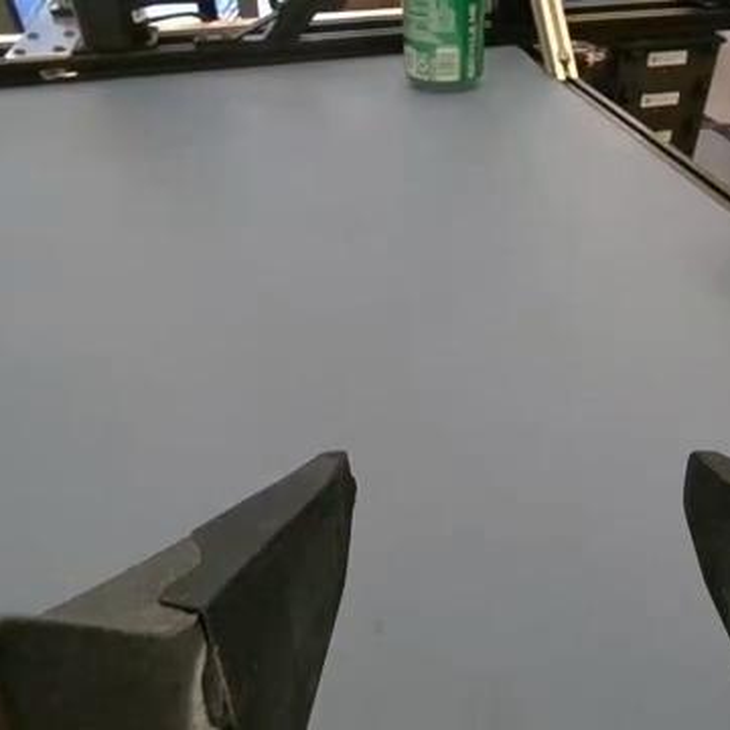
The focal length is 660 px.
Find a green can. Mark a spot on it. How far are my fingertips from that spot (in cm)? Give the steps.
Where the fingertips would meet: at (519, 487), depth ≈ 11.0 cm
Green can: at (449, 39), depth ≈ 50.9 cm
Forward = object depth - fingertip depth = 50.9 - 11.0 = 39.9 cm
Right of the fingertips ≈ -1.7 cm
Down from the fingertips ≈ -27.8 cm
Total distance = sqrt(forward^2 + right^2 + down^2) = sqrt(39.9^2 + (-1.7)^2 + (-27.8)^2) = 48.7 cm
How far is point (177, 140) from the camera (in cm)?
47.1
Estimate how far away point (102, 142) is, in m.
0.469
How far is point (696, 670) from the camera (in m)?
0.180
